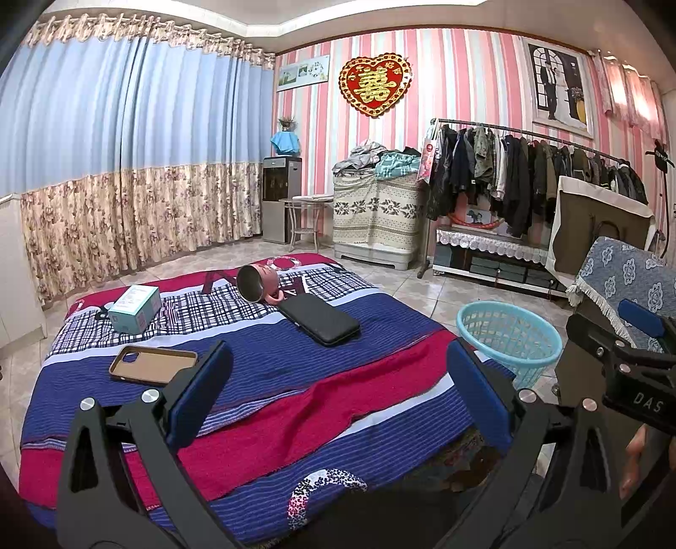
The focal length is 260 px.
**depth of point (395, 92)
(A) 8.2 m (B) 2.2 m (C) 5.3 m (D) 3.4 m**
(B) 2.2 m

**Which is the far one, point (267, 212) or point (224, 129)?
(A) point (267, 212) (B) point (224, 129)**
(A) point (267, 212)

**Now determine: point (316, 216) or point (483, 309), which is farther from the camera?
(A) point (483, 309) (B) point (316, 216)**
(B) point (316, 216)

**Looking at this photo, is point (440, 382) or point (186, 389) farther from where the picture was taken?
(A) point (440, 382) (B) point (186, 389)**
(A) point (440, 382)

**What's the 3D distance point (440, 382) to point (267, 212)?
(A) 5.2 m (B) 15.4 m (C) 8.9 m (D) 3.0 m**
(D) 3.0 m

